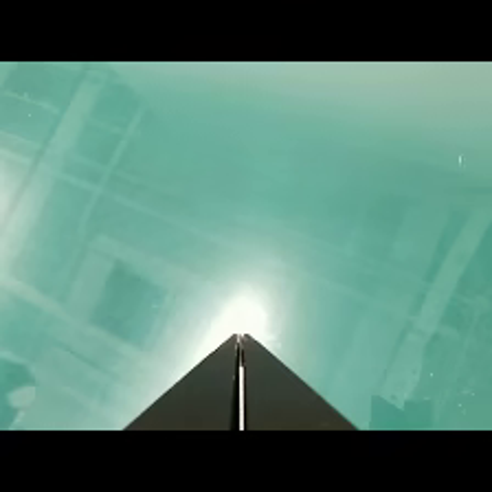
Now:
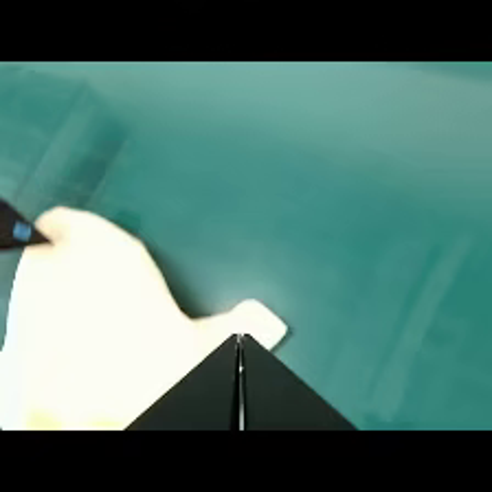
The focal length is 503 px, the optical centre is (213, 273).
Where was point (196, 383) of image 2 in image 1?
on the gripper
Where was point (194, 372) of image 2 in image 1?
on the gripper
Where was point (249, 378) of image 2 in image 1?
on the gripper
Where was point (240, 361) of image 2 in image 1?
on the gripper
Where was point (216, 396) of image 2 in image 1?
on the gripper
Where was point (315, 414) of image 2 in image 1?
on the gripper
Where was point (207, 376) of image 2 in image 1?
on the gripper
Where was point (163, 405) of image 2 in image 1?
on the gripper
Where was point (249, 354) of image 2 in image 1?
on the gripper
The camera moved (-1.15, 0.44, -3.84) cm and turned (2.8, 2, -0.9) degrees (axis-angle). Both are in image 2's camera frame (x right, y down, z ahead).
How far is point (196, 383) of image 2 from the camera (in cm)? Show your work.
In image 1: it moves with the camera, so can't triangulate
Depth ≈ 12.6 cm
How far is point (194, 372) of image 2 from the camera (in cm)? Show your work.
In image 1: it moves with the camera, so can't triangulate
Depth ≈ 13.3 cm
